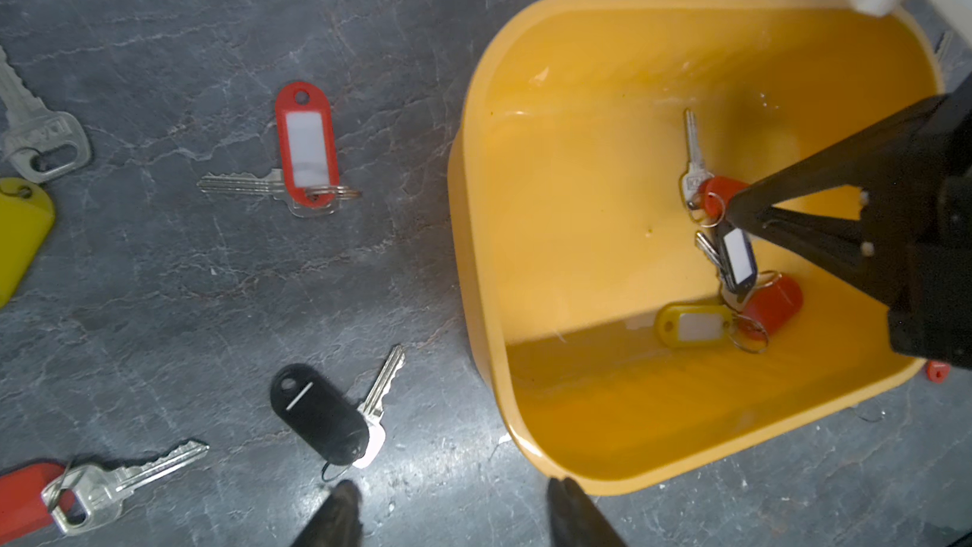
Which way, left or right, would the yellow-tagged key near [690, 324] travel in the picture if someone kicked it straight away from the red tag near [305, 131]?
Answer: right
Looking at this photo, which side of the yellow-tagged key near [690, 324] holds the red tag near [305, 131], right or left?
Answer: left
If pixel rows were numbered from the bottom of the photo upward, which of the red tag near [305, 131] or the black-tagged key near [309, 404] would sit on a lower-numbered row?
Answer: the black-tagged key
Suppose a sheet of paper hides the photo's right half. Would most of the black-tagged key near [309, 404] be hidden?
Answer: no
